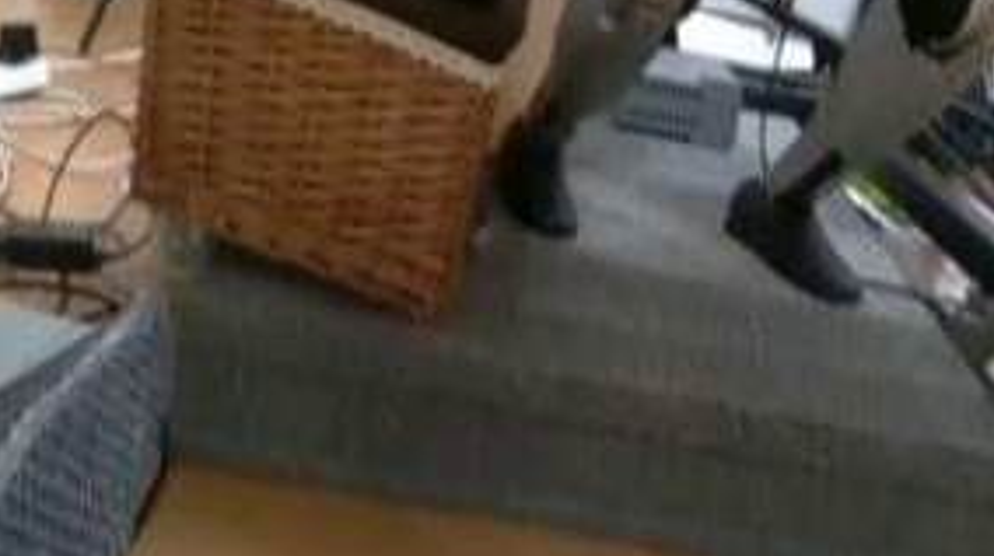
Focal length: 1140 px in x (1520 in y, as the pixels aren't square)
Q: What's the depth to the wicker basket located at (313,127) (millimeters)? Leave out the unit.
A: 970
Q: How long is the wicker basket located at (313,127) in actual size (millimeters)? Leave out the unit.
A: 293
